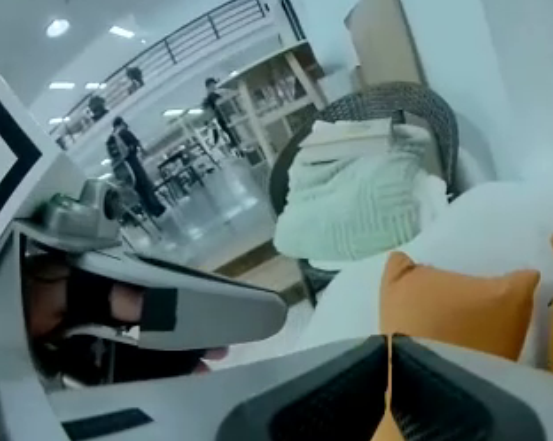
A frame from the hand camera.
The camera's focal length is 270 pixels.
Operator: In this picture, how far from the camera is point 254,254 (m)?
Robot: 1.48
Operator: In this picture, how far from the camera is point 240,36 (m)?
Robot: 5.68
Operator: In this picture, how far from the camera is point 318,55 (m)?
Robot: 2.27
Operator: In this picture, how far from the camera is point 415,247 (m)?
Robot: 0.37
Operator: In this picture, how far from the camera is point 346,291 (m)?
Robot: 0.43
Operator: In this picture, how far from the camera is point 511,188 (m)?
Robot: 0.25
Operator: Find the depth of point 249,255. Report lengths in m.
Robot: 1.49
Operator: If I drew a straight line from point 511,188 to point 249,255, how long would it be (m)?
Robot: 1.33
